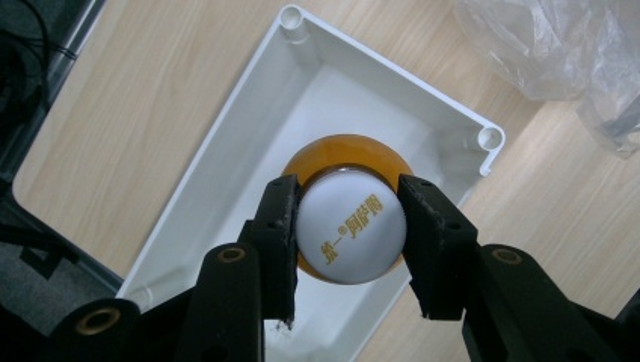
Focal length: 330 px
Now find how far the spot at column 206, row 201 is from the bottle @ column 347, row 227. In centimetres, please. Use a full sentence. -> The distance from the bottle @ column 347, row 227 to the spot at column 206, row 201 is 25.4 cm.
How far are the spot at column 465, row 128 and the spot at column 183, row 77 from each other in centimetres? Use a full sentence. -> In the real scene, the spot at column 465, row 128 and the spot at column 183, row 77 are separated by 28.0 cm, point to point.
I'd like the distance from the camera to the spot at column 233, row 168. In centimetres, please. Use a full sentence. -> Looking through the camera, the spot at column 233, row 168 is about 32.9 cm away.
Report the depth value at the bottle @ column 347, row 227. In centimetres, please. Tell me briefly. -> The depth of the bottle @ column 347, row 227 is 9.0 cm.
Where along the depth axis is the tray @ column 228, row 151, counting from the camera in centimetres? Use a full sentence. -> The z-distance from the camera to the tray @ column 228, row 151 is 30.0 cm.
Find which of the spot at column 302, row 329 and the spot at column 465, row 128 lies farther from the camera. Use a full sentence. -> Comparing how far the spot at column 302, row 329 and the spot at column 465, row 128 are from the camera, the farther is the spot at column 302, row 329.
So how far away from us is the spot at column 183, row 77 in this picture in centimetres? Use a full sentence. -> The spot at column 183, row 77 appears at a camera distance of 34.3 cm.
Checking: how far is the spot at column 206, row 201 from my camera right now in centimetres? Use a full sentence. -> The depth of the spot at column 206, row 201 is 31.5 cm.
